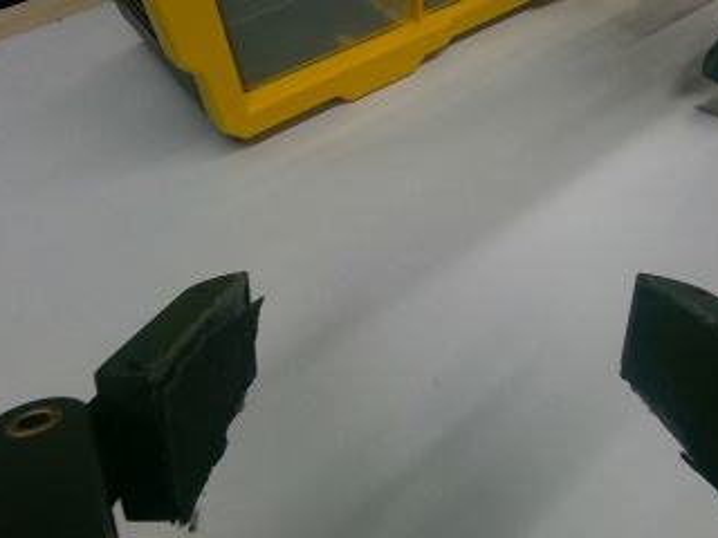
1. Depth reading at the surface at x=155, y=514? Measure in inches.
Around 2.8 inches.
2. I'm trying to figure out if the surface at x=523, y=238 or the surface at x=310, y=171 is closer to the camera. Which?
The surface at x=523, y=238.
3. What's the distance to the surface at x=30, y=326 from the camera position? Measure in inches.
Around 8.8 inches.
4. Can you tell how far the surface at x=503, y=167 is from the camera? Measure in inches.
Around 10.1 inches.
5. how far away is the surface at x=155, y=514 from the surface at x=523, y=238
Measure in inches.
Around 7.8 inches.
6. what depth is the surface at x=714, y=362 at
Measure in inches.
Around 2.8 inches.
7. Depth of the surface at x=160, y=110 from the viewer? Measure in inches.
Around 11.9 inches.
